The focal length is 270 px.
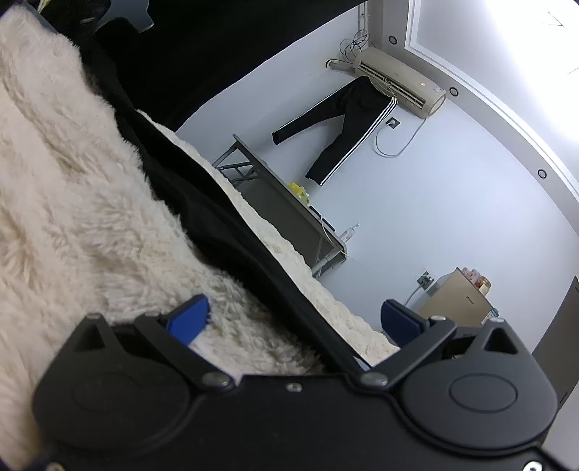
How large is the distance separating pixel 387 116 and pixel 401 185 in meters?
0.61

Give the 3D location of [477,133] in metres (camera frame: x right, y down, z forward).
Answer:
(1.501, -0.883, 1.731)

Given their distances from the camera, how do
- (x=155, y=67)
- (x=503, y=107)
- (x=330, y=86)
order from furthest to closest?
(x=330, y=86)
(x=503, y=107)
(x=155, y=67)

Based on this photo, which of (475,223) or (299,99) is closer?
(475,223)

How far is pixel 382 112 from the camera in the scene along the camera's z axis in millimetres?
1796

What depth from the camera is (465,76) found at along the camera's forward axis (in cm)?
159.0

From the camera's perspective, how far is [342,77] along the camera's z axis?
6.908ft

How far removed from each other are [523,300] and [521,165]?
3.589ft

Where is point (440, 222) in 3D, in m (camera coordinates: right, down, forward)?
(0.980, -0.123, 1.641)

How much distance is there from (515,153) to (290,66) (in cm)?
201.9

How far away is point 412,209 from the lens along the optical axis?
1.70 meters

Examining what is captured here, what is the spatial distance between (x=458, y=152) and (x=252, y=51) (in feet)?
5.42

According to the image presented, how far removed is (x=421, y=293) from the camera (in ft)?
5.14

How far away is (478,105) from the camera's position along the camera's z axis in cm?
161.5

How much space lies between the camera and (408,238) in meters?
1.66

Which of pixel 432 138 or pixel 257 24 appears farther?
pixel 432 138

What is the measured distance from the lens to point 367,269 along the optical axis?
166.7cm
